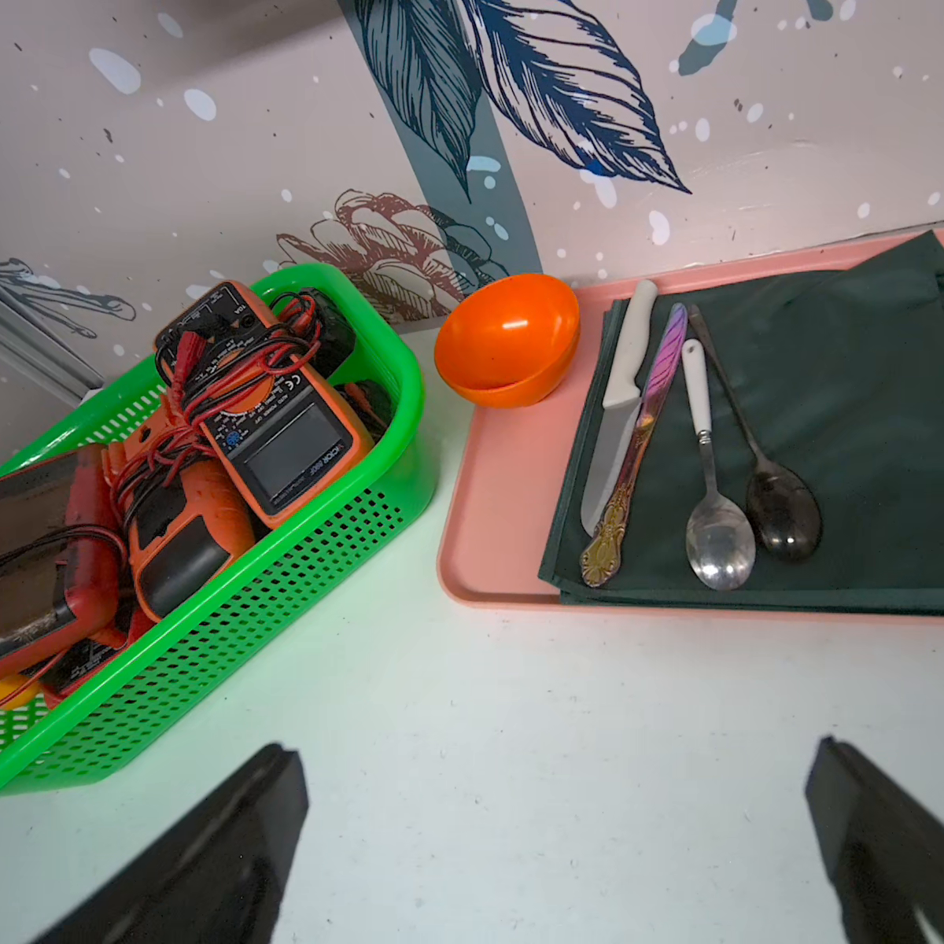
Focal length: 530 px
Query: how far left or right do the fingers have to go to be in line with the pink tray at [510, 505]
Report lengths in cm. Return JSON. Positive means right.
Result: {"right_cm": -3}
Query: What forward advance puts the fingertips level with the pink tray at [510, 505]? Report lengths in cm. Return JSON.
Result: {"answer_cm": 26}
